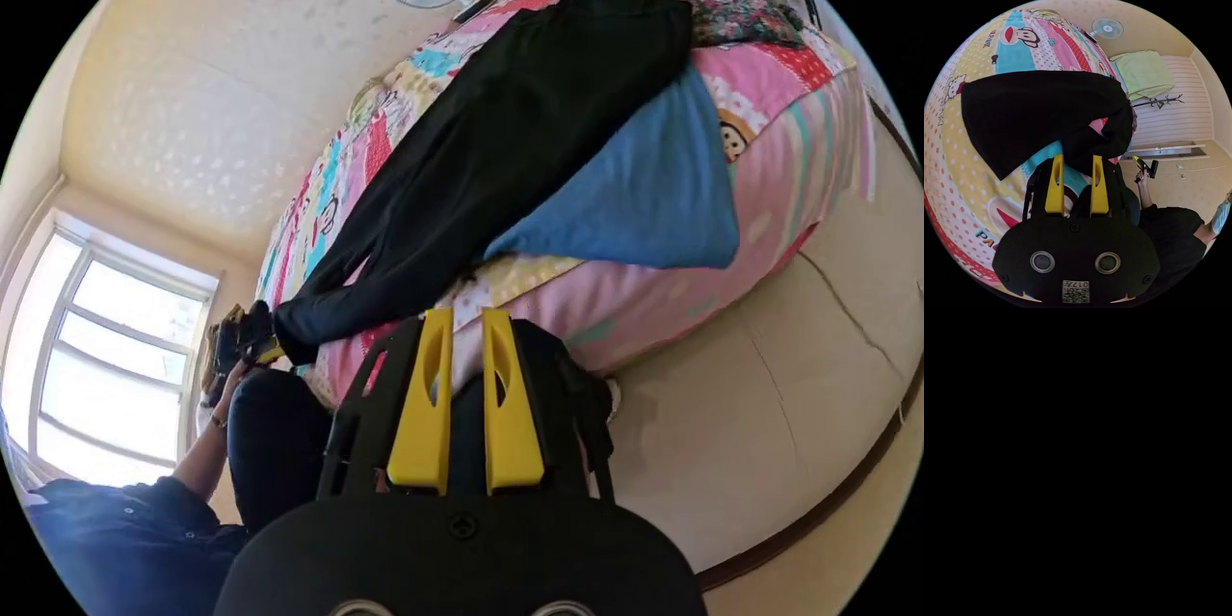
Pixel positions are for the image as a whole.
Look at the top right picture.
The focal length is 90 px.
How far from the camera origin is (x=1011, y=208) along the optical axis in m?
0.096

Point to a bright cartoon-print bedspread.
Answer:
(965, 167)

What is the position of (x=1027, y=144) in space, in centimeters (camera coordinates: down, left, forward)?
(-1.9, 8.0, 12.6)

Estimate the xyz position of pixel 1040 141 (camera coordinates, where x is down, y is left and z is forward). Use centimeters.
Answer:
(-2.6, 6.4, 14.2)

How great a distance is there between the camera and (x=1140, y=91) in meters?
1.210

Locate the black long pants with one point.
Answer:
[1039, 109]

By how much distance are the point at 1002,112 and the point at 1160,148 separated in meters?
1.935

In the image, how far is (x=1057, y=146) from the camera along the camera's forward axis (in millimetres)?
173

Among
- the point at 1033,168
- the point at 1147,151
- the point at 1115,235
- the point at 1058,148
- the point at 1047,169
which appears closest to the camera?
the point at 1115,235

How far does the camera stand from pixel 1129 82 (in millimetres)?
1181

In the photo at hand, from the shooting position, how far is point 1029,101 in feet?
0.391

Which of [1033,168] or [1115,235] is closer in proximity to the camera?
[1115,235]

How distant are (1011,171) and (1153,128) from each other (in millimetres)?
2481

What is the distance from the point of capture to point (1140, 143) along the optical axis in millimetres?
2018

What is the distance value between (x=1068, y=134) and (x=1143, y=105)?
7.356 feet

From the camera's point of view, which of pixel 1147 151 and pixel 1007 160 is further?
pixel 1147 151

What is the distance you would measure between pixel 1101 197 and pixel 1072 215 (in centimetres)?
14.1

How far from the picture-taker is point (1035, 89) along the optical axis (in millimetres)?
122

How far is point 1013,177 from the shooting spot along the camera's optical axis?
0.107 meters
